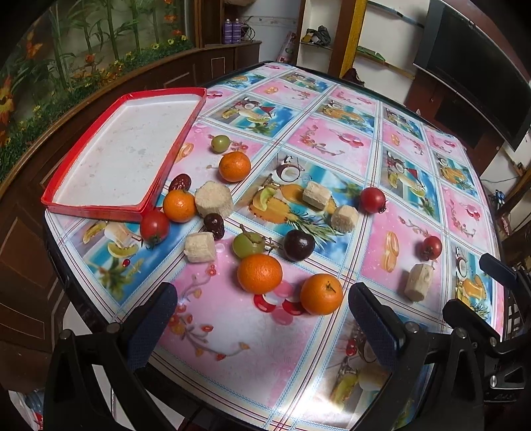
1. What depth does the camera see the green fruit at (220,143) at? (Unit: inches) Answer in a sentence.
Relative to the camera, the green fruit at (220,143) sits at a depth of 9.6 inches.
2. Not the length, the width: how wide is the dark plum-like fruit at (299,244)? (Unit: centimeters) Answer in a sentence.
From the image, the width of the dark plum-like fruit at (299,244) is estimated at 2.6 centimeters.
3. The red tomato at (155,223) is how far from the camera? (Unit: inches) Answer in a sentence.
The red tomato at (155,223) is at a depth of 6.5 inches.
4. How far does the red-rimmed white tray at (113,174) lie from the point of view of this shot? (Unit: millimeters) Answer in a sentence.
The red-rimmed white tray at (113,174) sits 217 millimeters from the camera.
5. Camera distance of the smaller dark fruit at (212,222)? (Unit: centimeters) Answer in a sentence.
From where the picture was taken, the smaller dark fruit at (212,222) is about 17.3 centimeters away.
